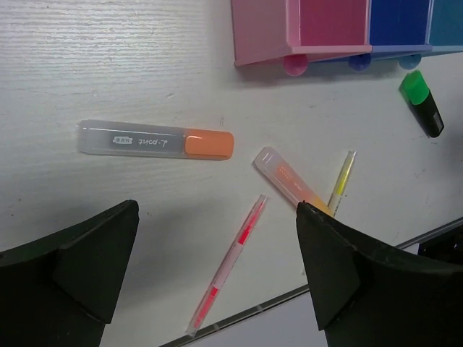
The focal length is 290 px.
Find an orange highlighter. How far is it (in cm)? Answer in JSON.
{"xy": [155, 142], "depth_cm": 21.4}
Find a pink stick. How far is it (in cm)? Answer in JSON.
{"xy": [230, 264], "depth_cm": 28.0}
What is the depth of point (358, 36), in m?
0.206
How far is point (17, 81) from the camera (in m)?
0.177
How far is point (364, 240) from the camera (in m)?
0.091
